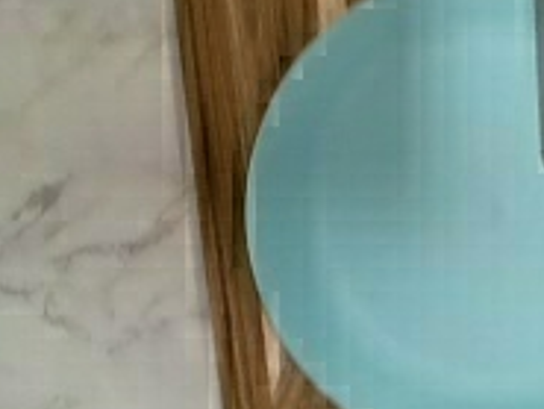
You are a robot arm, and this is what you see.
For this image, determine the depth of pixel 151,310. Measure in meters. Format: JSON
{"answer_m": 0.503}

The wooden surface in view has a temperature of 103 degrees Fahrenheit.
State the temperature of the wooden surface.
103 degrees Fahrenheit

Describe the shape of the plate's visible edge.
The plate's visible edge is a smooth, rounded curve.

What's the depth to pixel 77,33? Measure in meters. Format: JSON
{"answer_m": 0.519}

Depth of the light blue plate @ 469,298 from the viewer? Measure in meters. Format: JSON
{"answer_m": 0.446}

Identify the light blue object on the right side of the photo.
It appears to be a plate.

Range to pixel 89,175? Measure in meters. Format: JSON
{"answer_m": 0.514}

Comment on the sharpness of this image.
The image is low in quality, with blurry detail and blocky compression artifacts.

